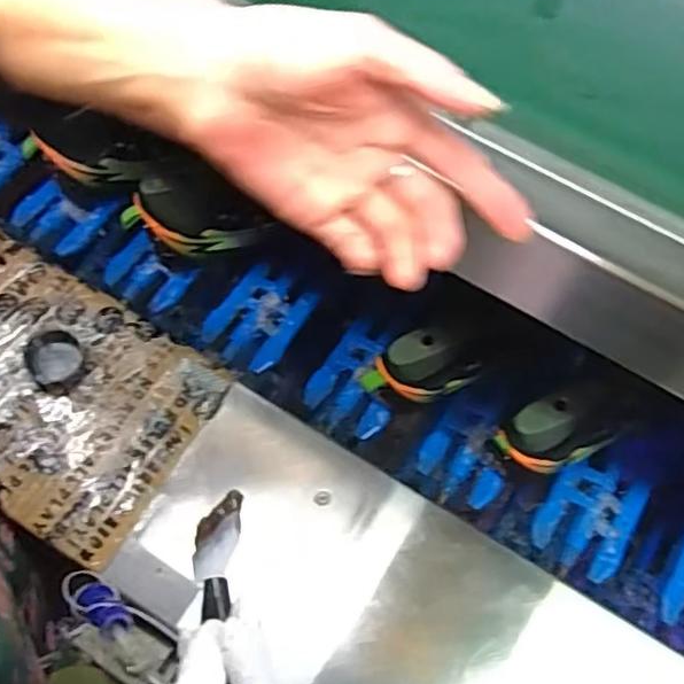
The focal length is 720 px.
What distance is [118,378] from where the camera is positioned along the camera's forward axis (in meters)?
0.748

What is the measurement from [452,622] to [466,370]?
9.61 inches

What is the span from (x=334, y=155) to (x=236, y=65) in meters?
0.059

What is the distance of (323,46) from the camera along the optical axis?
0.291m

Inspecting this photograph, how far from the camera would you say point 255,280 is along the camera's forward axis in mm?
843

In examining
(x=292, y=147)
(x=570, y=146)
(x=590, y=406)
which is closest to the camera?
(x=292, y=147)

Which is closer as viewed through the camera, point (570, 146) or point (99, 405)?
point (570, 146)

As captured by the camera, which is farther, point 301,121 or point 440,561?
point 440,561

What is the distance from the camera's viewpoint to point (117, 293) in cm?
82.7

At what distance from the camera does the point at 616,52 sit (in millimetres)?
450

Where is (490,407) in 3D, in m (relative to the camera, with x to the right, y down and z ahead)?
(0.161, 0.073, 0.778)

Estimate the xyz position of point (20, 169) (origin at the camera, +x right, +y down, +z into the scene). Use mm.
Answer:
(-396, -210, 893)

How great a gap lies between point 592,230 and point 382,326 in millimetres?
431

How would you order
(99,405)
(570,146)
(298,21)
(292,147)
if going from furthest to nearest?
(99,405) > (570,146) > (292,147) > (298,21)

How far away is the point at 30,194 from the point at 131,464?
1.249 ft

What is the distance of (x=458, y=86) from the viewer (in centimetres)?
29.3

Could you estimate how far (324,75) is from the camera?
29.2 cm

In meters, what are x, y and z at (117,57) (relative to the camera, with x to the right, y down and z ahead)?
(-0.095, -0.118, 0.309)

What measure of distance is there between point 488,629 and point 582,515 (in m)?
0.166

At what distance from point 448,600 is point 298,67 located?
528 mm

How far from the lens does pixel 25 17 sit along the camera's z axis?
1.044ft

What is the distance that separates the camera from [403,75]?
291 millimetres

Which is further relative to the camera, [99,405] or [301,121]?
[99,405]
